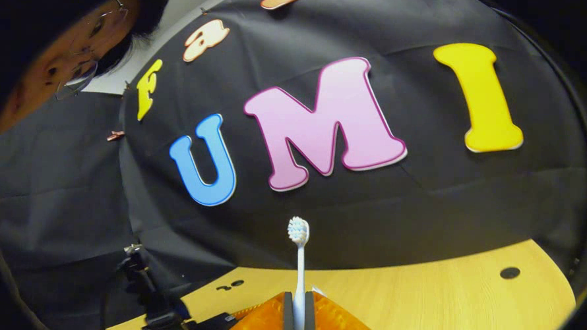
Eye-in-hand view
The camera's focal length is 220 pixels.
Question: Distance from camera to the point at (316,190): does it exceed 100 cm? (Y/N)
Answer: N

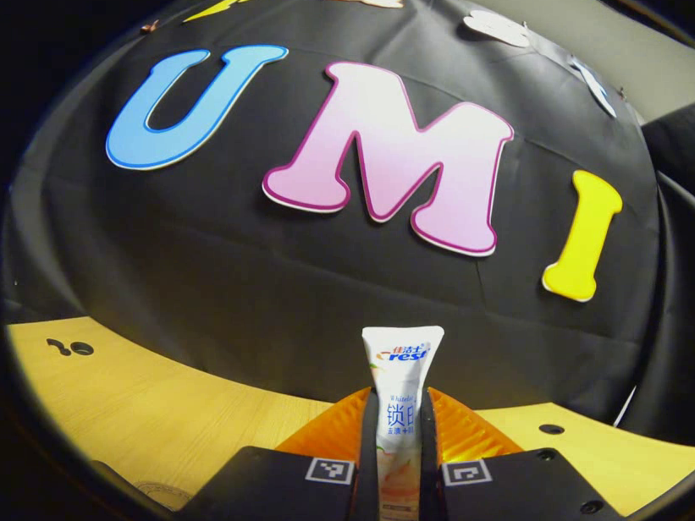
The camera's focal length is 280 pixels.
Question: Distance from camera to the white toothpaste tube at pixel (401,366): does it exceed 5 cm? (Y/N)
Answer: Y

